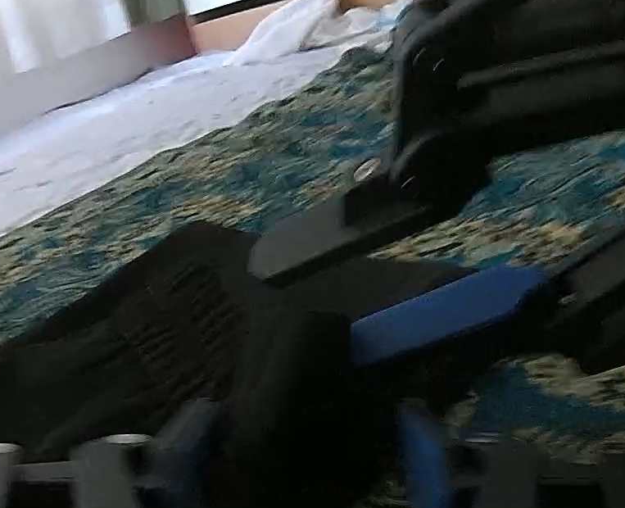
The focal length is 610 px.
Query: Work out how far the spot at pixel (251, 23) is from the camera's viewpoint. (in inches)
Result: Around 61.1in.
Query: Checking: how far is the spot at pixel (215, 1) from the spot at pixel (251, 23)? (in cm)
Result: Around 15.9cm.
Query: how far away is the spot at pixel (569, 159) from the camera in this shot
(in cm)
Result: Around 37.5cm.
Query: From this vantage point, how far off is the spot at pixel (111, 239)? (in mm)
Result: Around 488mm.
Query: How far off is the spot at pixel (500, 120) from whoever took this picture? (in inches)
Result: Around 4.2in.
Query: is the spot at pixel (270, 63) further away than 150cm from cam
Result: No.
